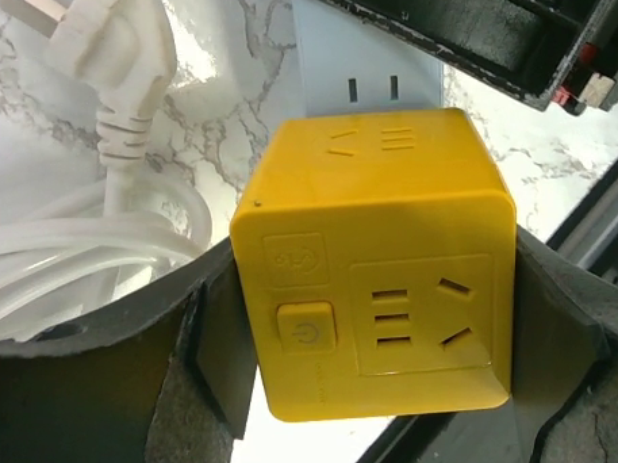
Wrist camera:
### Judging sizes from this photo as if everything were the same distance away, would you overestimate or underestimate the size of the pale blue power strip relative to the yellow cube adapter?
underestimate

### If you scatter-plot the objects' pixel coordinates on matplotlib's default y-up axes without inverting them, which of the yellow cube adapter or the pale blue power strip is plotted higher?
the yellow cube adapter

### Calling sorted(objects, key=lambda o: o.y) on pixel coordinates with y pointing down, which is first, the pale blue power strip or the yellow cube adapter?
the pale blue power strip

